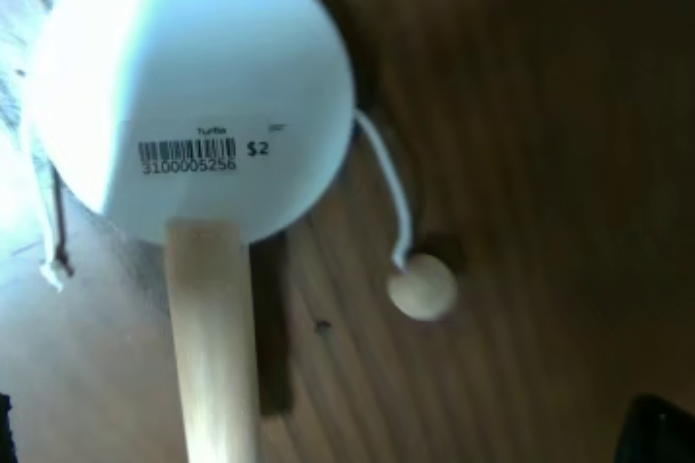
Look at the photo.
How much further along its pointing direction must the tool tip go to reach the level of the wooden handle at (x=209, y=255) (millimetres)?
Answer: approximately 24 millimetres
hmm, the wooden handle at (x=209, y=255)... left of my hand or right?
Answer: left
